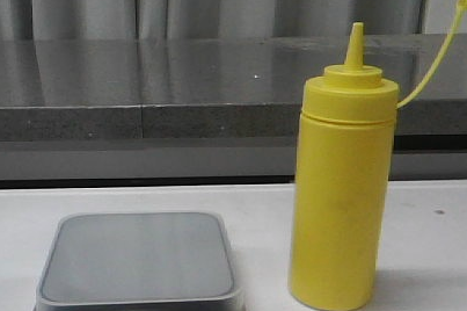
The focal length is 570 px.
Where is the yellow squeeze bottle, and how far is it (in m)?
(343, 171), 0.381 m
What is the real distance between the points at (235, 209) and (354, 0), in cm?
81.5
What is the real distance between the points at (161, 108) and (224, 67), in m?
0.71
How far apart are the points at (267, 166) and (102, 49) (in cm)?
67.8
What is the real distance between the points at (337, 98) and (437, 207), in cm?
28.9
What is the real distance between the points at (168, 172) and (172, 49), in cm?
62.0
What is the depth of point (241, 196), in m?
0.63
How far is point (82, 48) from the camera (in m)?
1.25
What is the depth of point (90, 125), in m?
0.63
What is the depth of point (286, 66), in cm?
125.1
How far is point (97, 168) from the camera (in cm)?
67.1
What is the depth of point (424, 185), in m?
0.66
